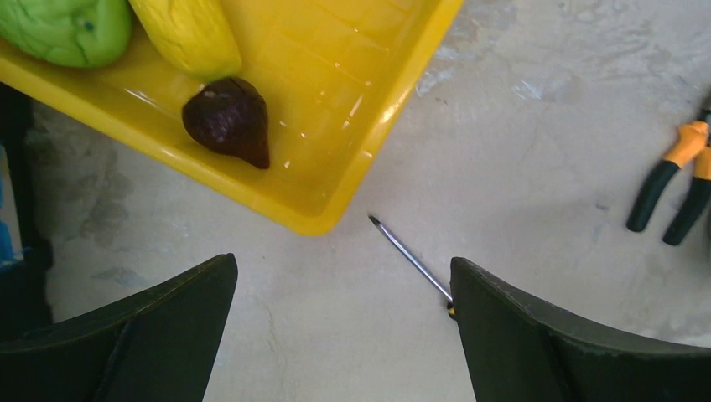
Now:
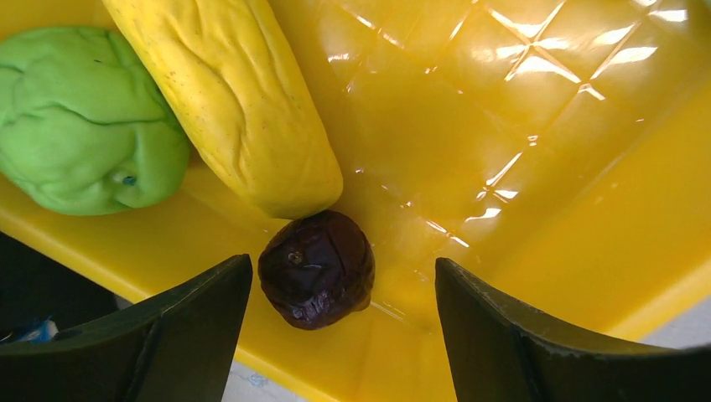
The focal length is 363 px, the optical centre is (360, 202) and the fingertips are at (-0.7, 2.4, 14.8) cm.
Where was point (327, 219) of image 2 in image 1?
[231, 76]
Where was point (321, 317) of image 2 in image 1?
[231, 128]
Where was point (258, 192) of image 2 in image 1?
[183, 34]
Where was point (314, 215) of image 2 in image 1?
[222, 75]
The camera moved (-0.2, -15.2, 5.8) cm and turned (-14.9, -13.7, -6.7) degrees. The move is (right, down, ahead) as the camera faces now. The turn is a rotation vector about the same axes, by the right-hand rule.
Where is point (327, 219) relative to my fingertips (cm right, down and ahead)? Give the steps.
Match in image 1: (231, 76)
Lens distortion: small
Without the rotation = (231, 76) rotated by (14.9, 13.7, 6.7) degrees = (334, -44)
Shift in y = -44 - 219 = -263 px
Pixels from centre = -44 - 202 = -246 px
Depth = (focal length * move down - pixels from centre * move ahead) / shift = (363 * (-15.2) - (-246) * 5.8) / (-263) = (-5517.6 - (-1426.8)) / (-263) = -4090.8 / (-263) = 15.6 cm
Right of the camera = (x - centre x) * depth / focal length = (327 - 360) * 15.6 / 363 = -1.4 cm
Down from the camera = (y - centre y) * depth / focal length = (219 - 202) * 15.6 / 363 = 0.7 cm
Offset = (right, down, depth) - fingertips = (-1.4, 0.7, 15.6) - (-0.7, 2.4, 14.8) = (-0.7, -1.7, 0.8) cm
Between the fingers? no
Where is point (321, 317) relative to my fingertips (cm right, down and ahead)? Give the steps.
Match in image 1: (231, 128)
Lens distortion: small
Without the rotation = (231, 128) rotated by (14.9, 13.7, 6.7) degrees = (331, 18)
Shift in y = 18 - 317 = -299 px
Pixels from centre = 18 - 202 = -184 px
Depth = (focal length * move down - pixels from centre * move ahead) / shift = (363 * (-15.2) - (-184) * 5.8) / (-299) = (-5517.6 - (-1067.2)) / (-299) = -4450.4 / (-299) = 14.9 cm
Right of the camera = (x - centre x) * depth / focal length = (321 - 360) * 14.9 / 363 = -1.6 cm
Down from the camera = (y - centre y) * depth / focal length = (317 - 202) * 14.9 / 363 = 4.7 cm
Offset = (right, down, depth) - fingertips = (-1.6, 4.7, 14.9) - (-0.7, 2.4, 14.8) = (-0.9, 2.3, 0.1) cm
Between the fingers? maybe
